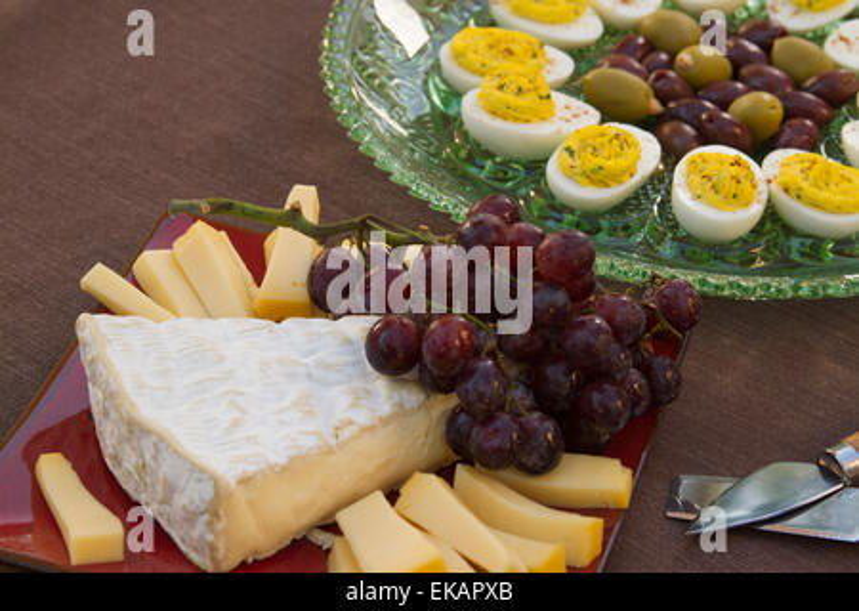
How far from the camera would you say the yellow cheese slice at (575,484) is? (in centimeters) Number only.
58.6

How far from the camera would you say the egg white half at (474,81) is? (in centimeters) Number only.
82.2

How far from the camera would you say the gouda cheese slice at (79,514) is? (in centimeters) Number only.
56.9

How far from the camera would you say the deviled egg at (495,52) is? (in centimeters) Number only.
83.2

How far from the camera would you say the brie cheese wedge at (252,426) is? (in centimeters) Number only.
57.4

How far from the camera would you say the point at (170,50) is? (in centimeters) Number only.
88.3

